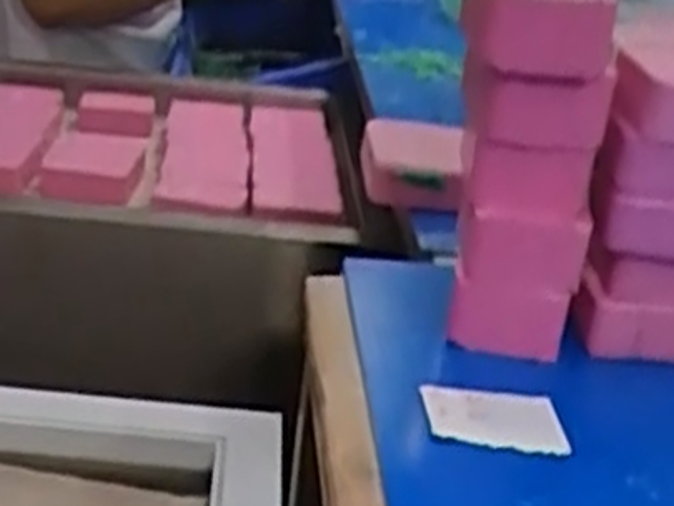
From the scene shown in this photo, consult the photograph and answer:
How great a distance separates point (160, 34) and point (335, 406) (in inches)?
38.60

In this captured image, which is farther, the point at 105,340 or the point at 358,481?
the point at 105,340

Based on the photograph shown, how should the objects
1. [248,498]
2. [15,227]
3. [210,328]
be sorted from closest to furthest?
[248,498] → [15,227] → [210,328]

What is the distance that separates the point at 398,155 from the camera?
2.104ft

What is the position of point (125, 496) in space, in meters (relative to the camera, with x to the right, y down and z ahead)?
(-0.122, 0.141, 0.665)

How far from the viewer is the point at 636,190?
461 mm

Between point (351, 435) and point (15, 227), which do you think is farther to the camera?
point (15, 227)

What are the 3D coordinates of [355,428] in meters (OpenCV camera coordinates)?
(0.006, 0.061, 0.408)

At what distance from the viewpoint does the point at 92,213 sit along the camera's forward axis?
31.96 inches

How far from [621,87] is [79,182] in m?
0.545

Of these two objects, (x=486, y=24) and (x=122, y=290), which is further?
(x=122, y=290)

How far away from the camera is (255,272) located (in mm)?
852

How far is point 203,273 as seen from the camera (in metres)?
0.847

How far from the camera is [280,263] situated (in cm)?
84.6

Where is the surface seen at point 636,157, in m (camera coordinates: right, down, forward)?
(0.113, -0.036, 0.456)

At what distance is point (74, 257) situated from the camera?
0.835 meters

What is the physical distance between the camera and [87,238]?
2.684 feet

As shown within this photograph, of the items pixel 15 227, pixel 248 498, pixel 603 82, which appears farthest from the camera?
pixel 15 227

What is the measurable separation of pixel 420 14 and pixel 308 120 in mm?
167

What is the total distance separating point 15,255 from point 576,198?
0.486 meters

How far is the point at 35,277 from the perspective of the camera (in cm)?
84.3

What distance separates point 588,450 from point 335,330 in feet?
0.362

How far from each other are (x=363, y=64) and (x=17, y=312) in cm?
34.7
